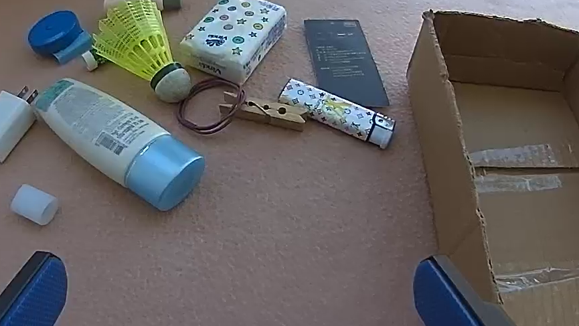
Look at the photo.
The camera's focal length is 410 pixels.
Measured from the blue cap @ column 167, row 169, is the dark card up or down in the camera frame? up
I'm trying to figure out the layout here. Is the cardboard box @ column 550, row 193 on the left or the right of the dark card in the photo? right
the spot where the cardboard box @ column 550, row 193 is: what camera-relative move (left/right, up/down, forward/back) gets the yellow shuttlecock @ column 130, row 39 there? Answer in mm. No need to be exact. 296 mm to the right, 109 mm down, 55 mm back
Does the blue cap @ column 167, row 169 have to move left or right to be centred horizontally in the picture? right
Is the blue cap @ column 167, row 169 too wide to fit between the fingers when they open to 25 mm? yes
